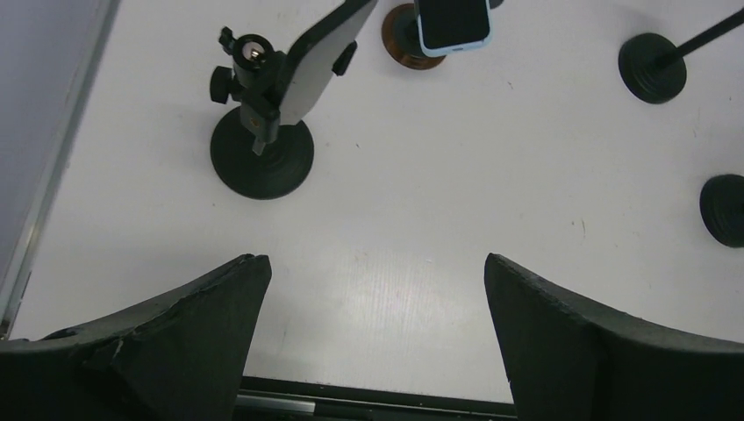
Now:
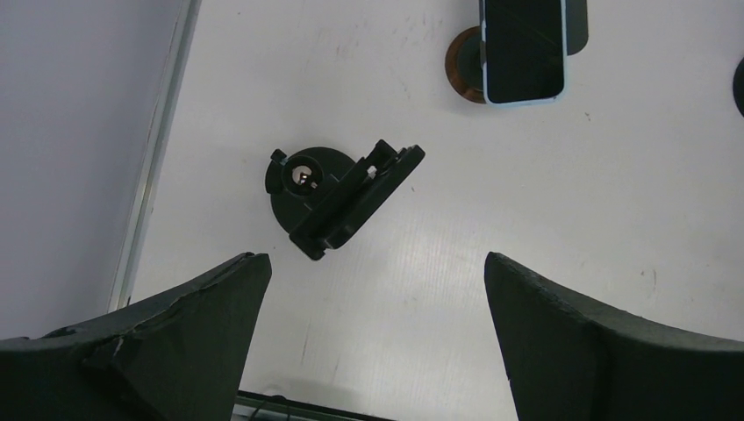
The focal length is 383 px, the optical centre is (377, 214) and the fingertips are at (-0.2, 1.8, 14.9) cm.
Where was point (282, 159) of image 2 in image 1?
[231, 40]
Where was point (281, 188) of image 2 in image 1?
[229, 79]
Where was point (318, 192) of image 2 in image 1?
[270, 65]
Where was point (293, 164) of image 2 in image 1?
[243, 39]
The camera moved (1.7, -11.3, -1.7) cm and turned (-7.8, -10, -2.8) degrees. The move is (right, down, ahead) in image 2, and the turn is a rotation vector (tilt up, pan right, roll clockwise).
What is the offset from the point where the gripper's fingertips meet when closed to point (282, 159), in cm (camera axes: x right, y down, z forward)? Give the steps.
Same point in image 1: (231, 40)
Lens distortion: small
With the camera's turn undone = (231, 40) rotated by (7.8, 10, 2.8) degrees = (306, -22)
Shift in y = -22 − 159 = -181 px
Pixels from centre = -22 − 214 = -236 px
Depth = (focal length × move down − pixels from centre × move ahead) / shift = (383 × (-11.3) − (-236) × (-1.7)) / (-181) = (-4327.9 − 401.2) / (-181) = -4729.1 / (-181) = 26.1 cm
Right of the camera = (x − centre x) × depth / focal length = (282 − 377) × 26.1 / 383 = -6.5 cm
Down from the camera = (y − centre y) × depth / focal length = (159 − 214) × 26.1 / 383 = -3.7 cm
From the fingertips = (right, down, depth) − fingertips = (-6.5, -3.7, 26.1) − (-0.2, 1.8, 14.9) = (-6.3, -5.5, 11.2) cm
Would closing now pinch that exact spot? no
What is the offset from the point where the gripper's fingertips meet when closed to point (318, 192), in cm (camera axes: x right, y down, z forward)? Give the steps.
Same point in image 1: (270, 65)
Lens distortion: small
With the camera's turn undone = (270, 65) rotated by (7.8, 10, 2.8) degrees = (344, 3)
Shift in y = 3 − 192 = -189 px
Pixels from centre = 3 − 214 = -211 px
Depth = (focal length × move down − pixels from centre × move ahead) / shift = (383 × (-11.3) − (-211) × (-1.7)) / (-189) = (-4327.9 − 358.7) / (-189) = -4686.6 / (-189) = 24.8 cm
Right of the camera = (x − centre x) × depth / focal length = (318 − 377) × 24.8 / 383 = -3.8 cm
Down from the camera = (y − centre y) × depth / focal length = (192 − 214) × 24.8 / 383 = -1.4 cm
From the fingertips = (right, down, depth) − fingertips = (-3.8, -1.4, 24.8) − (-0.2, 1.8, 14.9) = (-3.6, -3.2, 9.9) cm
Would closing now pinch that exact spot? no
